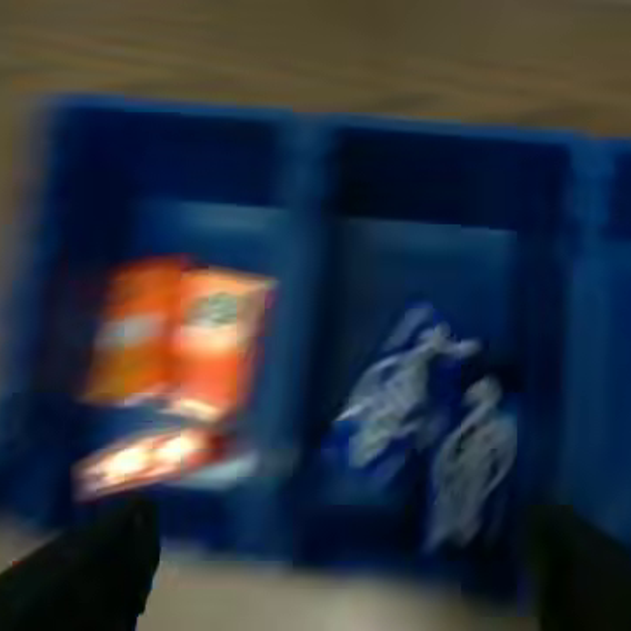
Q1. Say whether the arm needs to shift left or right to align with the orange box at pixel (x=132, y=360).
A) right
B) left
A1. B

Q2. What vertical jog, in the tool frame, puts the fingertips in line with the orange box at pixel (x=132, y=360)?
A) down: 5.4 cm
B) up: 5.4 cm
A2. A

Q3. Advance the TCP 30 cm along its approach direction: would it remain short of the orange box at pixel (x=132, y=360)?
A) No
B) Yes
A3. A

